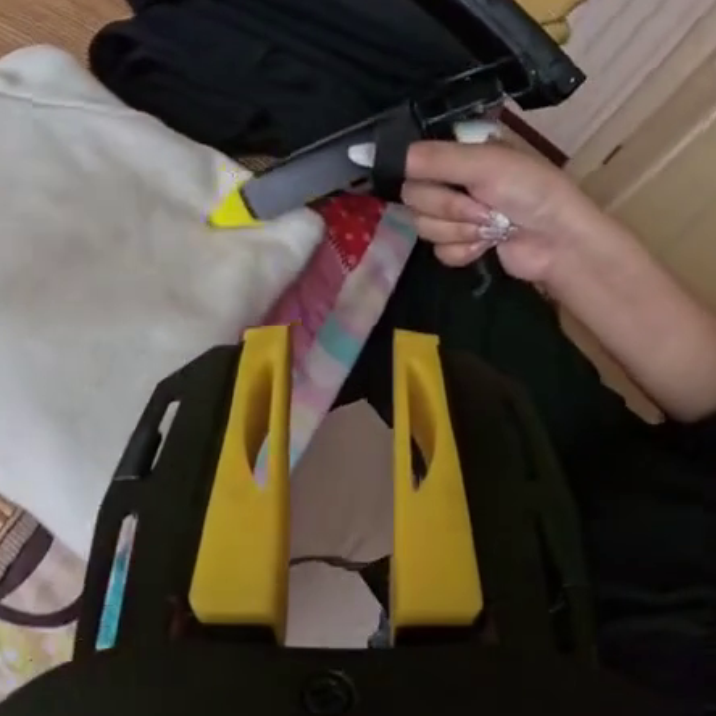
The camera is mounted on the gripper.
From the viewpoint of this shot, is the point at 71,682 under 0.02 m away? Yes or no?
no
What is the distance between the point at 550,694 and the point at 71,682, measured point to point (metres)?
0.063
Report the depth value at the point at 392,674. Use metres.
0.050
